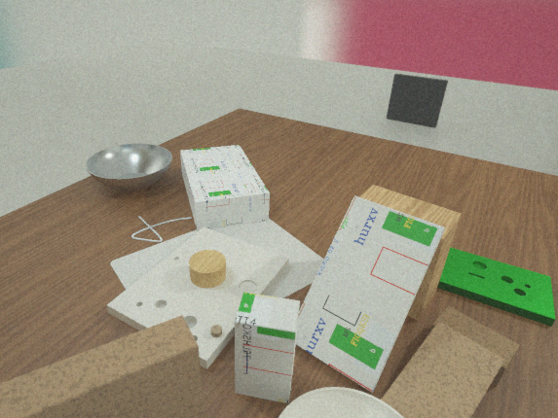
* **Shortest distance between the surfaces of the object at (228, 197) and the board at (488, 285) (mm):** 296
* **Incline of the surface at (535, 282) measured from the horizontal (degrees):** 1
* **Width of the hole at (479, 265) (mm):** 19
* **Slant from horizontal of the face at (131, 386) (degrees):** 90
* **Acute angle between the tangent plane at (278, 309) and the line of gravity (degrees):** 90
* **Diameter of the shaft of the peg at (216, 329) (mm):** 14
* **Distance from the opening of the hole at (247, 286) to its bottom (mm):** 3
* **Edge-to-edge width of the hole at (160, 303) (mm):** 16
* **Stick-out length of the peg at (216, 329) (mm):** 7
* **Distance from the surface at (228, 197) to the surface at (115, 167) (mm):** 332
